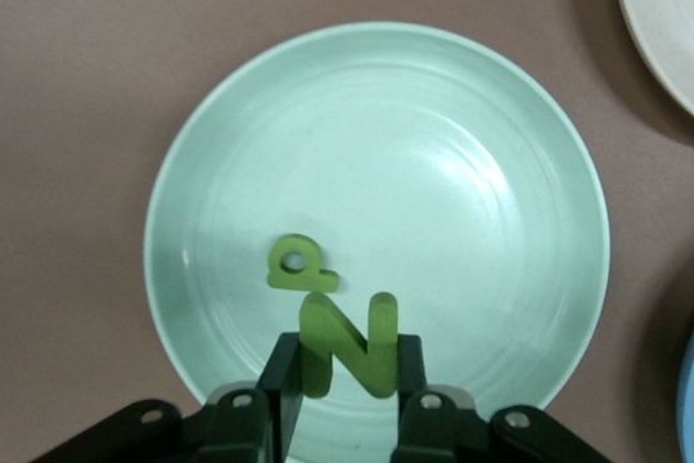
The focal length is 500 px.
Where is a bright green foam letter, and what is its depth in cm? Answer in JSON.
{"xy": [329, 335], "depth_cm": 14.4}
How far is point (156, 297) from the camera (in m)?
0.203
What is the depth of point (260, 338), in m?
0.228
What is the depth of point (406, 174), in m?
0.229
